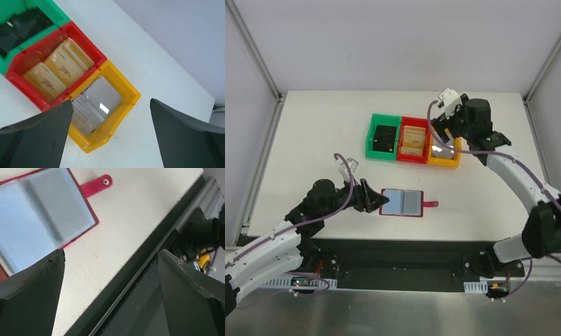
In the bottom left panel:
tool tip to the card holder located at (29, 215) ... 6 inches.
